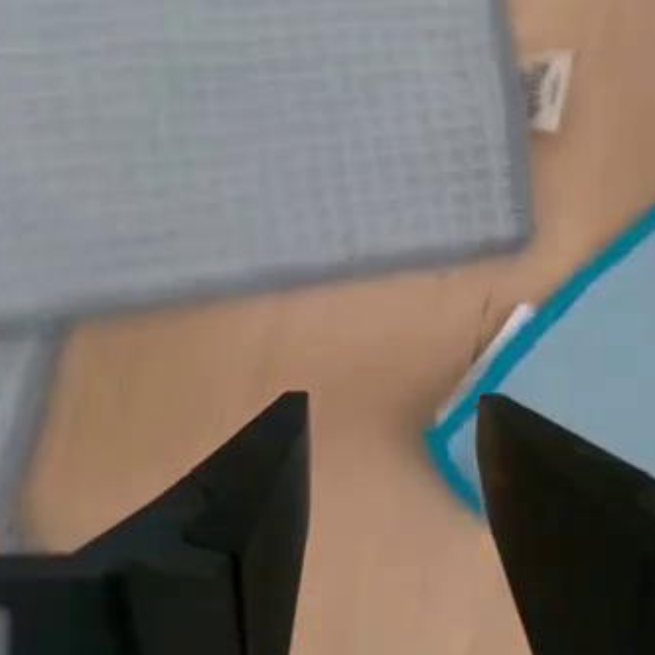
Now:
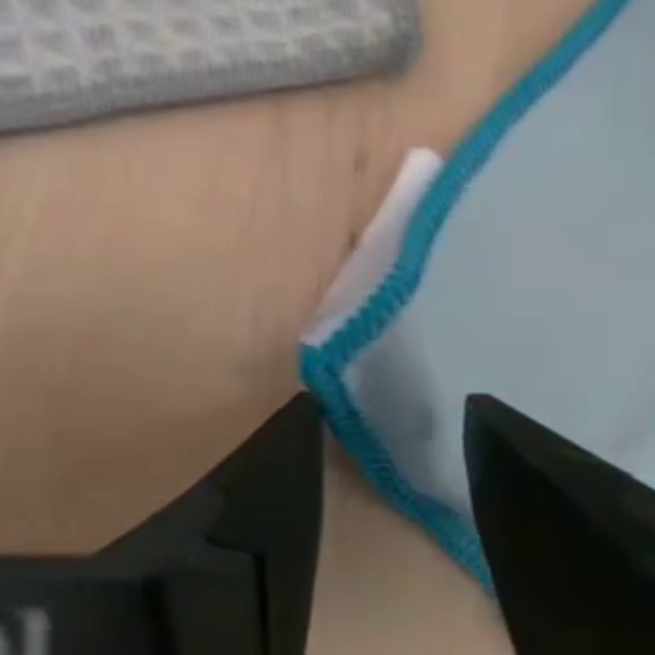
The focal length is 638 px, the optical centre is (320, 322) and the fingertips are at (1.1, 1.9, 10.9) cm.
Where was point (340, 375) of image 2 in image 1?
[447, 444]
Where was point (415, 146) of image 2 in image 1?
[521, 302]
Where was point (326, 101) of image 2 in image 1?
[469, 274]
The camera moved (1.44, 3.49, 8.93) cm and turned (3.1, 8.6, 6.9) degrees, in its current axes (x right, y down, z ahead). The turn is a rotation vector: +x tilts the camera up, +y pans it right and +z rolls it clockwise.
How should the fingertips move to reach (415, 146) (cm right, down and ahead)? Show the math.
In image 1: (521, 302)
Lens distortion: small
Corrected for the turn = (521, 302) rotated by (-3.1, -8.6, -6.9) degrees = (418, 319)
Shift in y = 319 - 146 = 173 px
Pixels from centre = 319 - 322 = -3 px
Depth = (focal length * move down - pixels from centre * move ahead) / shift = (638 * 3.49 - (-3) * 8.93) / 173 = (2226.62 - (-26.79)) / 173 = 2253.41 / 173 = 13.0 cm
Right of the camera = (x - centre x) * depth / focal length = (415 - 320) * 13.0 / 638 = 1.9 cm
Down from the camera = (y - centre y) * depth / focal length = (146 - 322) * 13.0 / 638 = -3.6 cm
Offset = (right, down, depth) - fingertips = (1.9, -3.6, 13.0) - (1.1, 1.9, 10.9) = (0.8, -5.5, 2.1) cm
Between the fingers? no
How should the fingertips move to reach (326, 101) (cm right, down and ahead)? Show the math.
In image 1: (469, 274)
Lens distortion: small
Corrected for the turn = (469, 274) rotated by (-3.1, -8.6, -6.9) degrees = (366, 298)
Shift in y = 298 - 101 = 197 px
Pixels from centre = 298 - 322 = -24 px
Depth = (focal length * move down - pixels from centre * move ahead) / shift = (638 * 3.49 - (-24) * 8.93) / 197 = (2226.62 - (-214.32)) / 197 = 2440.94 / 197 = 12.4 cm
Right of the camera = (x - centre x) * depth / focal length = (326 - 320) * 12.4 / 638 = 0.1 cm
Down from the camera = (y - centre y) * depth / focal length = (101 - 322) * 12.4 / 638 = -4.3 cm
Offset = (right, down, depth) - fingertips = (0.1, -4.3, 12.4) - (1.1, 1.9, 10.9) = (-1.0, -6.2, 1.5) cm
Between the fingers? no
